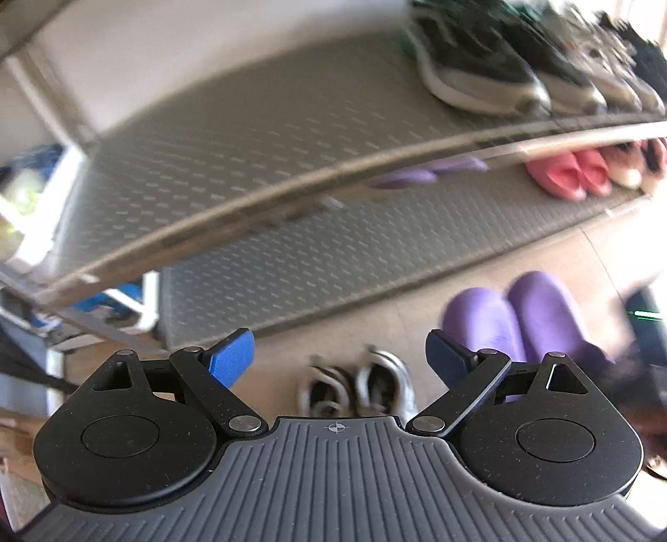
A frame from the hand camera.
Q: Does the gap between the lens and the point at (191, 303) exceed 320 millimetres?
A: yes
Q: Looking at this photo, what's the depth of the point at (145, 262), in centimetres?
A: about 24.3 centimetres
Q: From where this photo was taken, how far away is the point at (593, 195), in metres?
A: about 0.504 metres
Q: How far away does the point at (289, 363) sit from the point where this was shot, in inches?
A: about 19.2 inches
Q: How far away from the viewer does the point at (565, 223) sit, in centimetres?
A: about 49.1 centimetres
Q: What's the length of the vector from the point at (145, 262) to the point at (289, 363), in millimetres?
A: about 310 millimetres
